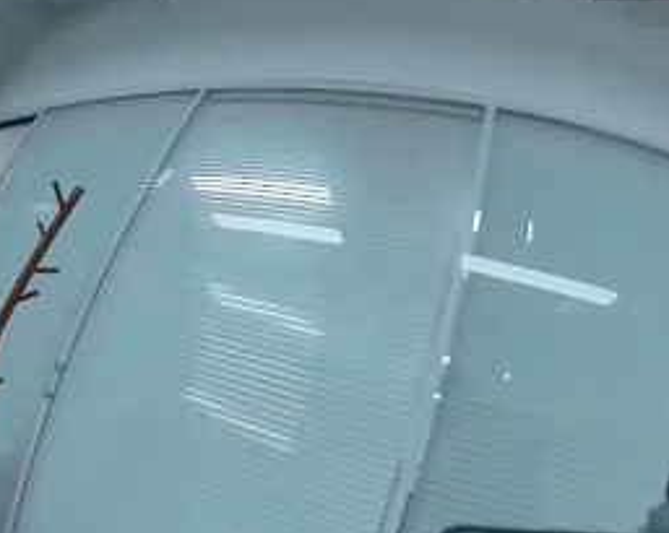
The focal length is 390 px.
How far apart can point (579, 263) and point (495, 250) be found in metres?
0.237

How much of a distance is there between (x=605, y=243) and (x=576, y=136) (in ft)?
1.346

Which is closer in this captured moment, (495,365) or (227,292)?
(495,365)

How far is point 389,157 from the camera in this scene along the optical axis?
4.215ft

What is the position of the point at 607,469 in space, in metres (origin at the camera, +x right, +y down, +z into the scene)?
(0.666, 0.444, 0.747)

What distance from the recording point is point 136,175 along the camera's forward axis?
1.451 metres

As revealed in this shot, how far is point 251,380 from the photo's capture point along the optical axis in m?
0.981

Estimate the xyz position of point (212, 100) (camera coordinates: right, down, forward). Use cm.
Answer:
(-48.9, -70.3, 159.8)

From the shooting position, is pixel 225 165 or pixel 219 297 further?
pixel 225 165

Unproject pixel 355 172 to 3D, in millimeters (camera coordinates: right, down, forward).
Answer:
(66, -297, 1271)

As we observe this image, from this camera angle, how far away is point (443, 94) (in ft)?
4.450

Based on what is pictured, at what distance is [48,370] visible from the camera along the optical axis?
3.581ft

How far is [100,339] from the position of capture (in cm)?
111.8

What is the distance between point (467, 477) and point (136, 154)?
63.99 inches

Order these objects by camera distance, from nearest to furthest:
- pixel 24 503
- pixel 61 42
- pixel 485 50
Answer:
pixel 24 503 < pixel 485 50 < pixel 61 42

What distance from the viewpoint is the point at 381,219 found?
46.07 inches

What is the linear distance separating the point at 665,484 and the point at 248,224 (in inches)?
53.51

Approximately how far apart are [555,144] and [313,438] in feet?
3.866

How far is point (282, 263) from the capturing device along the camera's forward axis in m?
1.145

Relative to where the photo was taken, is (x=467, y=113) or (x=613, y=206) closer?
(x=613, y=206)

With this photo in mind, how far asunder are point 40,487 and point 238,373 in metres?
0.762

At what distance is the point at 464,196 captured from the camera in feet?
3.844

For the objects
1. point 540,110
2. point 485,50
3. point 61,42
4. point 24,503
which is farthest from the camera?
point 61,42
